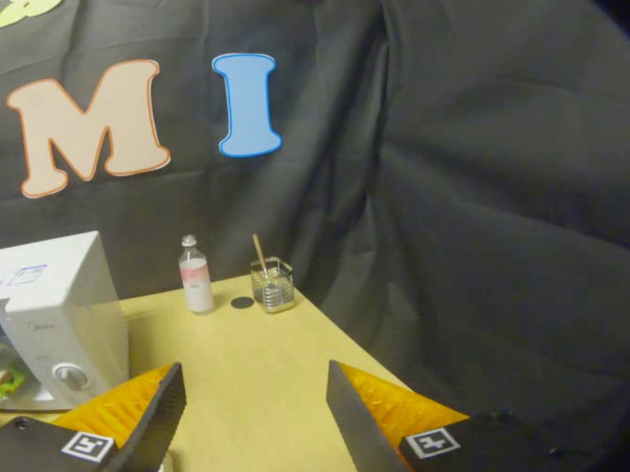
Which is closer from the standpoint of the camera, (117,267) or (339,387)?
(339,387)

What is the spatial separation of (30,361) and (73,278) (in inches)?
5.16

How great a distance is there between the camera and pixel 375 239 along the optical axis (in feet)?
3.143

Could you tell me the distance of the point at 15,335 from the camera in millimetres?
183

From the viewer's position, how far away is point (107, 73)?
0.459m

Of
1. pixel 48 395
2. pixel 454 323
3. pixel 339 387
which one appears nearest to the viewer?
pixel 339 387

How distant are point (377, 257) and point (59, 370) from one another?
90.2 cm

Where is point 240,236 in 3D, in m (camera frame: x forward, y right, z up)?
(0.752, -0.187, -0.002)

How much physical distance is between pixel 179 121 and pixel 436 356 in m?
1.061

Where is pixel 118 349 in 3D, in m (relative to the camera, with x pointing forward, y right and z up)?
(0.374, -0.305, -0.210)

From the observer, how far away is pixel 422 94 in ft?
2.358

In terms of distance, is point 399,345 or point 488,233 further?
point 399,345

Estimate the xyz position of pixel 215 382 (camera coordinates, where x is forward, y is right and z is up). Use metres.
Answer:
(0.415, -0.150, -0.271)

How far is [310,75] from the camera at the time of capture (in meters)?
0.706

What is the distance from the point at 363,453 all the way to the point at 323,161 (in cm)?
78.2

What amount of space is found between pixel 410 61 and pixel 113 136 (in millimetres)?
819

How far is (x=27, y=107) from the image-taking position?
38.1cm

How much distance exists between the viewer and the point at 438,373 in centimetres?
86.3

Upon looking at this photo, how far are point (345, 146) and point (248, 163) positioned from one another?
29.3 centimetres

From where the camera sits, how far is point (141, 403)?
0.085 meters

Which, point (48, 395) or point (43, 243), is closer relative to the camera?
point (48, 395)

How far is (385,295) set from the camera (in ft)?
3.315

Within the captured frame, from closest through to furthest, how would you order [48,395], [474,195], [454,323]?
[48,395]
[474,195]
[454,323]
